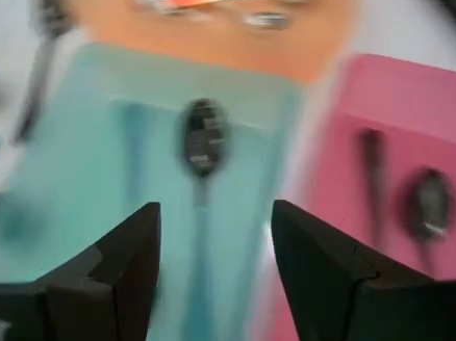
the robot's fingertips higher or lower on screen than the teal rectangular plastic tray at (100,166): Lower
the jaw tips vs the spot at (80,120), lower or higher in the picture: Lower
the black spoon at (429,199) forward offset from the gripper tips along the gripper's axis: 13.3 centimetres
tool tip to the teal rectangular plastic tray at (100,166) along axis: 19.3 centimetres
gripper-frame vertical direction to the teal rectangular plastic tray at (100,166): Down
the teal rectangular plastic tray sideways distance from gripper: Left 8.4 centimetres
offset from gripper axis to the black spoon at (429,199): Right 17.9 centimetres, down 6.1 centimetres
